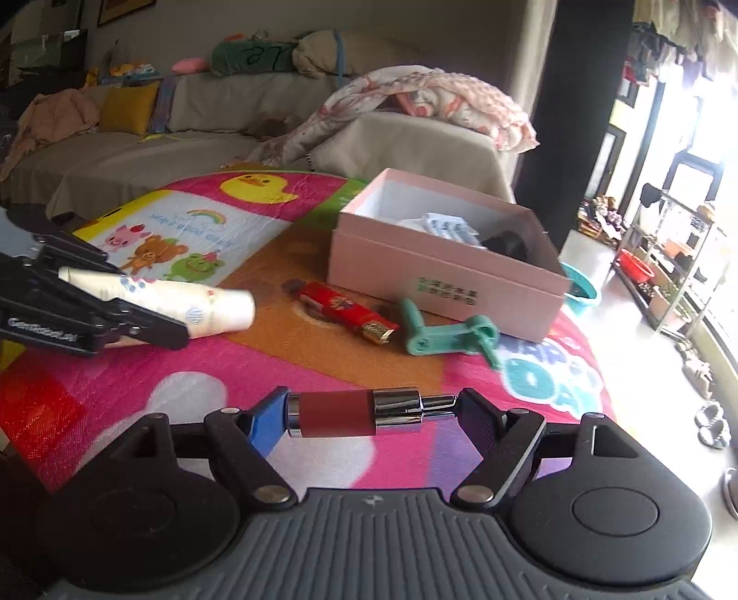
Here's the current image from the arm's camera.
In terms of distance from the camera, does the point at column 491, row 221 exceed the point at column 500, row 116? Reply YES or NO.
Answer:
NO.
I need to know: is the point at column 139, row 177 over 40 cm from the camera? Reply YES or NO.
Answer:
YES.
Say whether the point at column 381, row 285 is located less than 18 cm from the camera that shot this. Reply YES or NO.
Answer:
NO.
